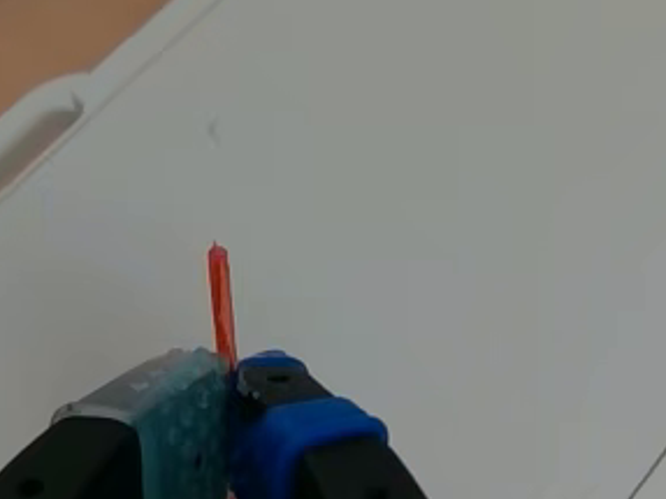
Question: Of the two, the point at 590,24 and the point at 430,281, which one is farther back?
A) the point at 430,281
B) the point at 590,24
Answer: B)

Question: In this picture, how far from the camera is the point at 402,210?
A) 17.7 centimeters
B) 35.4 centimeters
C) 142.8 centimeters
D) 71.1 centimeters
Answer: B)

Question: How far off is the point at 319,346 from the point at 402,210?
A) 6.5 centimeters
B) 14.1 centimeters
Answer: A)

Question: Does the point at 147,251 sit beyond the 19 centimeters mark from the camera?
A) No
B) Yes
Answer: B)

